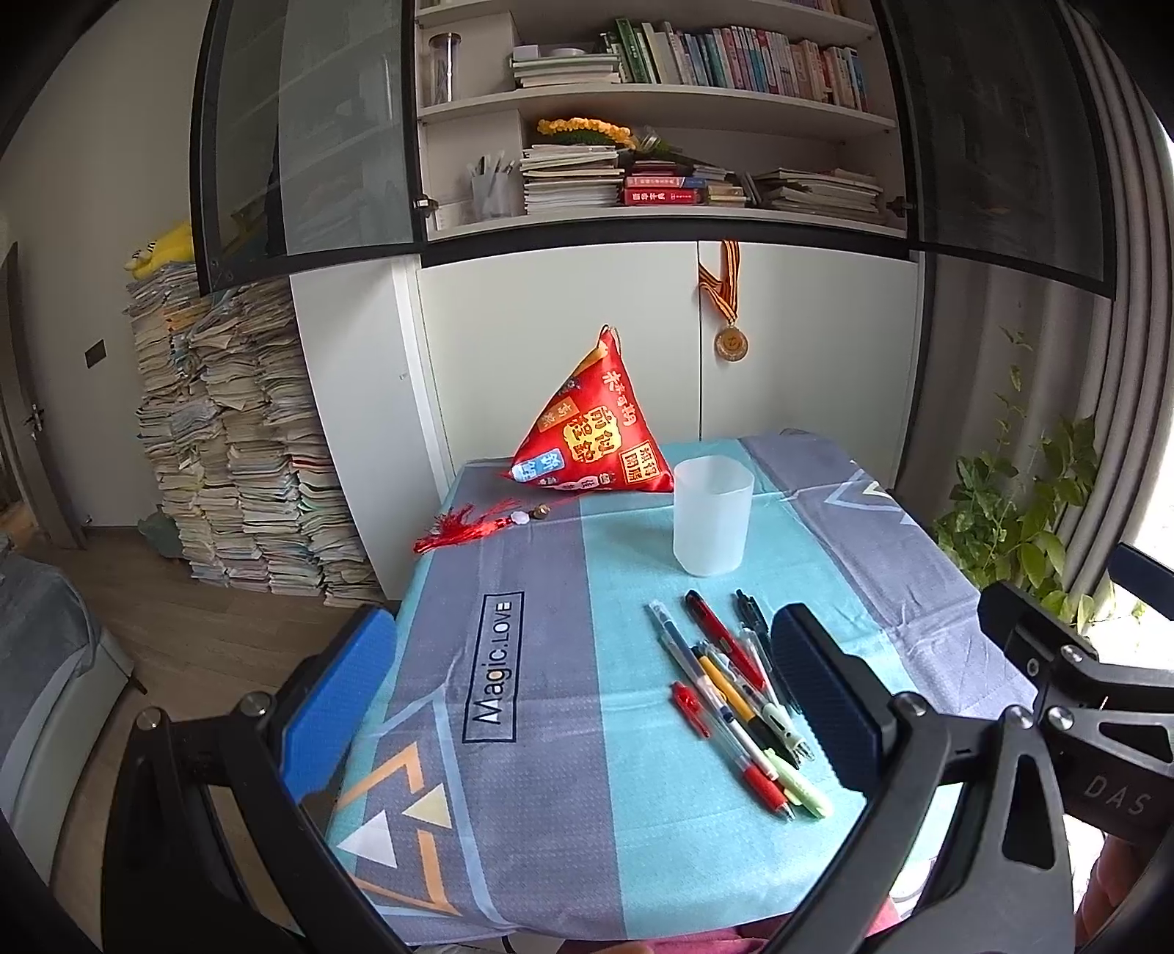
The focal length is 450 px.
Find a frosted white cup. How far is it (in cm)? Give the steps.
Location: (698, 541)
Endpoints: (713, 456), (713, 575)
Size in the image = 575 - 456 = 119 px
Actual size ≈ 11.6 cm
Distance = focal length * actual size / size in the image = 450 * 11.6 / 119 = 43.9 cm
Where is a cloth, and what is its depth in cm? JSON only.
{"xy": [527, 780], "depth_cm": 24.9}
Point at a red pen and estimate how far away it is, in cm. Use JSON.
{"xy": [695, 604], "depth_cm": 37.6}
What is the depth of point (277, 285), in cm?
73.5
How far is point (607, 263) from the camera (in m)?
0.740
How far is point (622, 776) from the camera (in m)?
0.248
